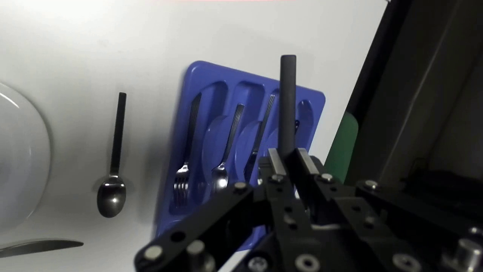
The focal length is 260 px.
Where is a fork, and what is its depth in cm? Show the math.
Position in the image: (288, 102)
Edges: (286, 157), (287, 54)
Apparent size = √((287 − 286)² + (157 − 54)²) = 103 px
Physical size ≈ 6.3 cm
Distance from the camera = focal length × physical size ÷ apparent size = 260 × 6.3 ÷ 103 = 15.9 cm
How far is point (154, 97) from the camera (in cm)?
38.8
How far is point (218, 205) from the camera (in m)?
0.106
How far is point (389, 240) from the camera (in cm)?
7.7
